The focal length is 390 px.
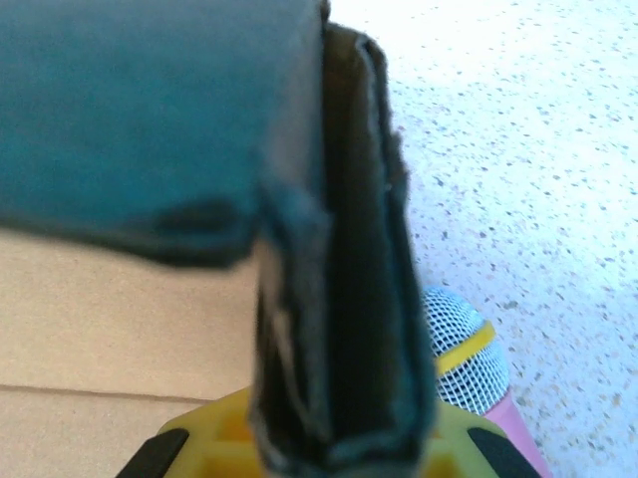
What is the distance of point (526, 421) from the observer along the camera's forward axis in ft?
0.559

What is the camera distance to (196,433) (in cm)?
6.3

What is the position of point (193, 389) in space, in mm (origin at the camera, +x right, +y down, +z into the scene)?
(-57, 66, 174)

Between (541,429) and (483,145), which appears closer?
(541,429)

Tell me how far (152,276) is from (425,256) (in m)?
0.138

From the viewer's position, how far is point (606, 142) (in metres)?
0.230

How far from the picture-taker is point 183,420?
67mm

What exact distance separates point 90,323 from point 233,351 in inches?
2.77

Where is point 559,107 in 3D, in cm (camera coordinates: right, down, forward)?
(14.9, -8.5, 24.0)

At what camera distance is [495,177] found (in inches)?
8.63

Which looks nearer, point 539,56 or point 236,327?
point 236,327

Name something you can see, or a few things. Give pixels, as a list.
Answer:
- yellow band (464, 349)

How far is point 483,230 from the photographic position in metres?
0.206

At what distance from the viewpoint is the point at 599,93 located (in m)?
0.245

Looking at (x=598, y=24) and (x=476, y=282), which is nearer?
(x=476, y=282)

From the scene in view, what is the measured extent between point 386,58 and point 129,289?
8.18 inches

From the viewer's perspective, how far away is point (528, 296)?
0.633 feet

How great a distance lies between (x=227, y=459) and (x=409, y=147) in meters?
0.200
